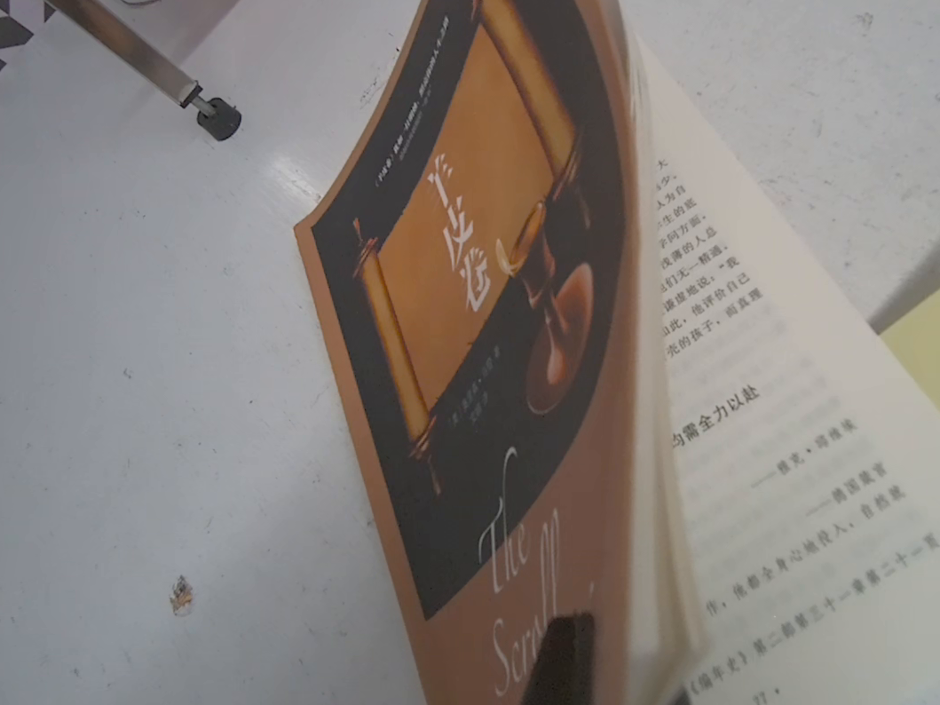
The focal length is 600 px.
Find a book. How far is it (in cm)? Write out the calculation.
Pixel: (507, 263)
Endpoints: (376, 523), (779, 216)
Size in pixels = sqrt((779 - 376)^2 + (523 - 216)^2) = 507 px
Real size ≈ 16.0 cm
Depth = focal length * real size / size in pixels = 600 * 16.0 / 507 = 18.9 cm
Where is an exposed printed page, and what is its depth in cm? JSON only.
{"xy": [873, 562], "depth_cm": 14.2}
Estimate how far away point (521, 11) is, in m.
0.20
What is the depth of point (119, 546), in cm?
23.0
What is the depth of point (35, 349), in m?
0.28
